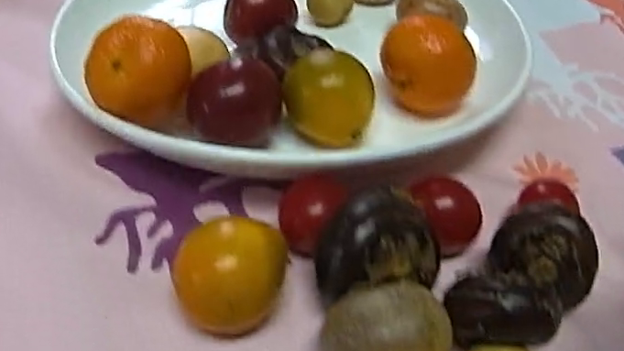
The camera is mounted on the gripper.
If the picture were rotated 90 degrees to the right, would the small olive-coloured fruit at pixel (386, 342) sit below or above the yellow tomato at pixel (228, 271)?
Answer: below
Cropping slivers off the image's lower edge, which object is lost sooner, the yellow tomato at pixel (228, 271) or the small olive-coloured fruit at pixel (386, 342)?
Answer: the small olive-coloured fruit
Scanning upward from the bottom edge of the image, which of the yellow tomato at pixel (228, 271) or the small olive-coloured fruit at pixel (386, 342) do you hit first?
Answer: the small olive-coloured fruit
